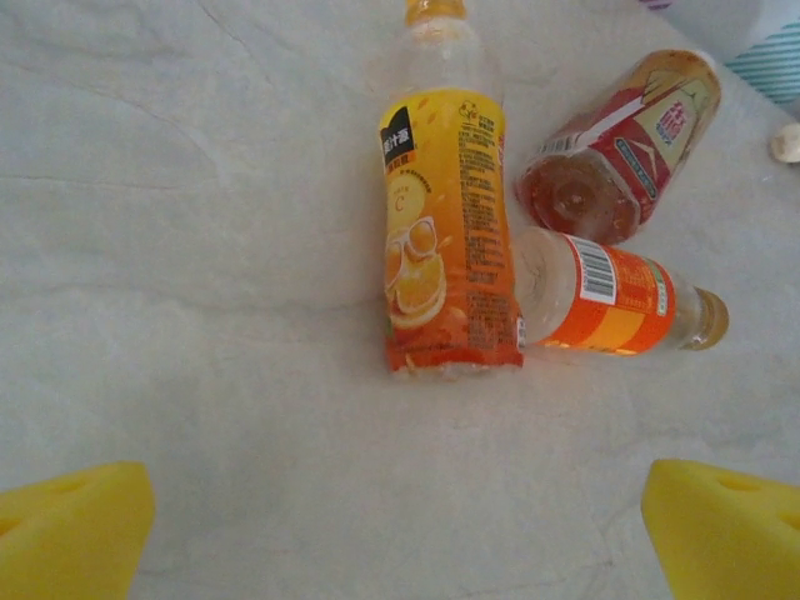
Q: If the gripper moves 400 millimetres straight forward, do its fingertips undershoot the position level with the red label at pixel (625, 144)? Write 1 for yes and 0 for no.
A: 0
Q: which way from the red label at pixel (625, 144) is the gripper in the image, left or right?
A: left
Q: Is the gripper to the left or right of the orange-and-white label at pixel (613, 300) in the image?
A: left
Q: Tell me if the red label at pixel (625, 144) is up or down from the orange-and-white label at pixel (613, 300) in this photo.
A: up
